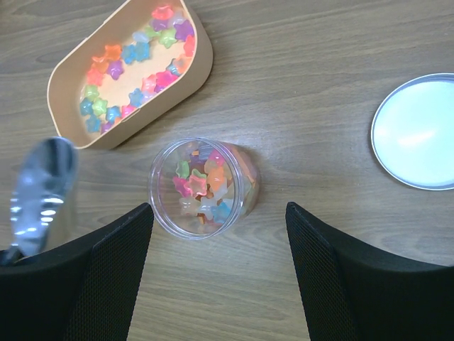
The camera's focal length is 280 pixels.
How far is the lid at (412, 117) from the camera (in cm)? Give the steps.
Real span ≈ 8.1 cm
Opposite edges: (412, 80), (412, 186)
Span in pixels = 186 - 80 = 106 px
Depth = focal length · real span / span in pixels = 280 · 8.1 / 106 = 21.4 cm
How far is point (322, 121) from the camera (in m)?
0.241
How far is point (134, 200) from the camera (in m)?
0.317
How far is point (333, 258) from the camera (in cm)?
8.2
